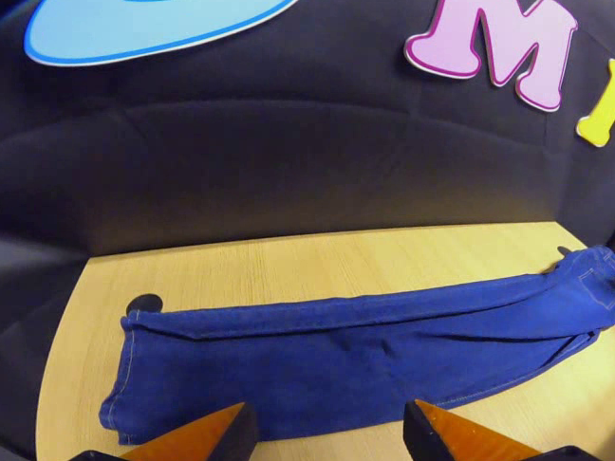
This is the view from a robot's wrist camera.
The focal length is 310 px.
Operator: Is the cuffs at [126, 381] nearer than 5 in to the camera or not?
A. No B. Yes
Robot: A. No
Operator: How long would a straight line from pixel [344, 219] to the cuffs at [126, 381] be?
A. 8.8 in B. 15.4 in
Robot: B. 15.4 in
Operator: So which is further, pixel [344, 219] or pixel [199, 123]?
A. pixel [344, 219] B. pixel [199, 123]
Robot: A. pixel [344, 219]
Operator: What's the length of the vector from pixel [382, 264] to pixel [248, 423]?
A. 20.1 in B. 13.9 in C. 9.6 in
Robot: B. 13.9 in
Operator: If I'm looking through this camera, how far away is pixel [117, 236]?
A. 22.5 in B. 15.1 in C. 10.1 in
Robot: B. 15.1 in
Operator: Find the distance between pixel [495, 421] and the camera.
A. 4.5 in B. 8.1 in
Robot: B. 8.1 in
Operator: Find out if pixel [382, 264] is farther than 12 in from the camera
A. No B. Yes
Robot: B. Yes
